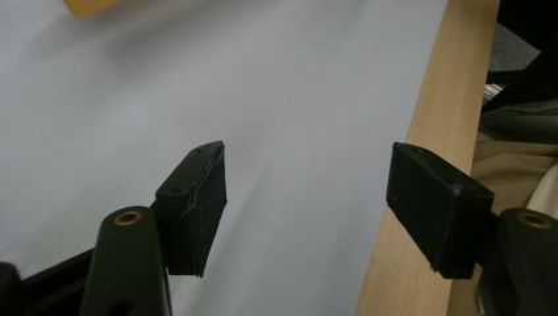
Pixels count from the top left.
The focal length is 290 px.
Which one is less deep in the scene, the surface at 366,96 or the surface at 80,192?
surface at 80,192
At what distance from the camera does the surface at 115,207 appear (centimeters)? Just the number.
15.7
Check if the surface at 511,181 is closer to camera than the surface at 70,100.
no
